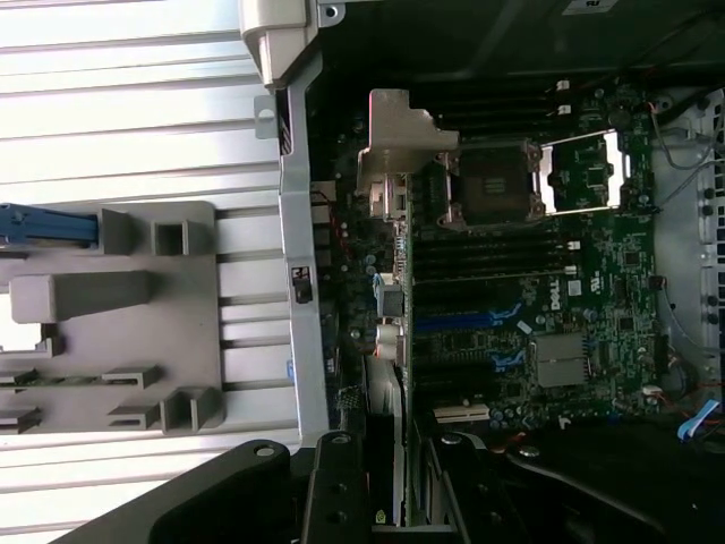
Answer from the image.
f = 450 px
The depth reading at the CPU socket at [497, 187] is 15 inches.
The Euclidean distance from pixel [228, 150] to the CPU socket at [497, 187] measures 10 inches.
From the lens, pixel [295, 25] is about 9 inches away.
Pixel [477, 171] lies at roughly 15 inches from the camera.
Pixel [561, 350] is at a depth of 15 inches.
